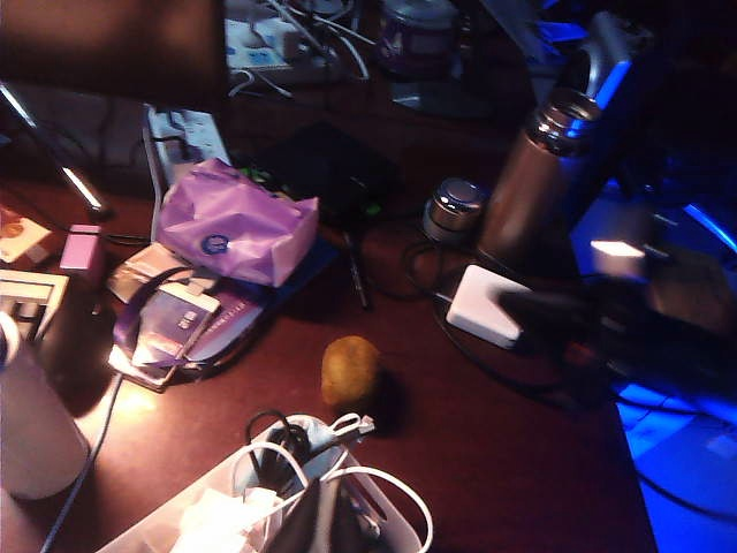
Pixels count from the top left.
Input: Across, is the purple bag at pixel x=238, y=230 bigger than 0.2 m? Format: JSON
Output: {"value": false}
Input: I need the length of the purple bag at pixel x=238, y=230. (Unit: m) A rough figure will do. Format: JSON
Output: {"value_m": 0.15}
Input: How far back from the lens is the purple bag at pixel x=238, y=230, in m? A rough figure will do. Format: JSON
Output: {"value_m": 0.52}
